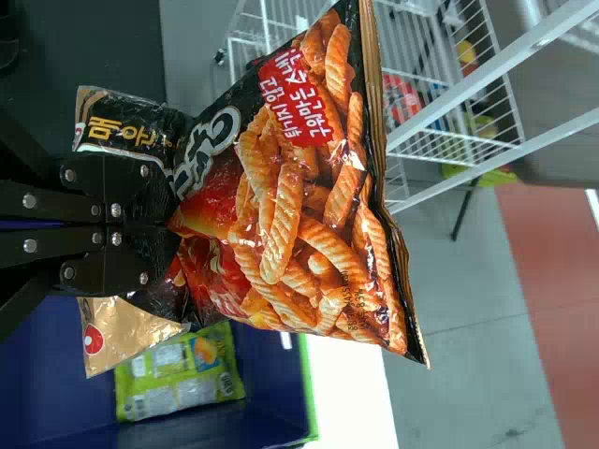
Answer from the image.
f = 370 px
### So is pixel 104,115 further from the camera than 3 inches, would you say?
yes

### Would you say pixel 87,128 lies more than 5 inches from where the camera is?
yes

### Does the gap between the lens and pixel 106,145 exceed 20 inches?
no

